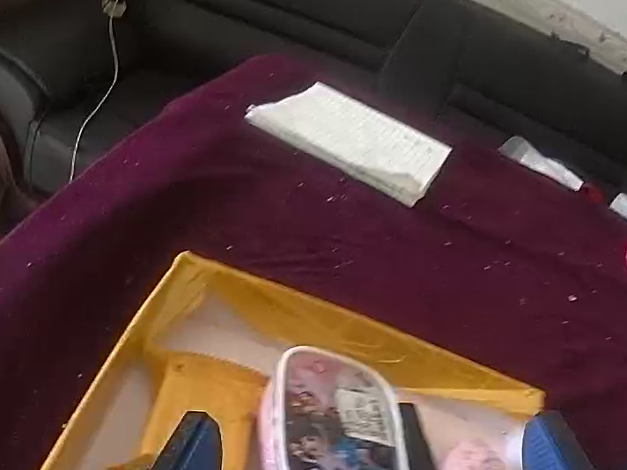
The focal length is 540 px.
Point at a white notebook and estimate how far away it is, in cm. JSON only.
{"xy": [352, 138], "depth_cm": 54.2}
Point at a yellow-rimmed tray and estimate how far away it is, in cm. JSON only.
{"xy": [330, 316], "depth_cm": 28.5}
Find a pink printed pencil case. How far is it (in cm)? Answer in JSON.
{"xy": [335, 444], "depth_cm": 23.3}
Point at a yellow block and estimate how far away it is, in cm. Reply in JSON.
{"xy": [232, 390], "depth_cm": 23.8}
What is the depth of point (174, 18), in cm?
125.4
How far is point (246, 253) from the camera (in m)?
0.356
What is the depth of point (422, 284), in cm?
41.0
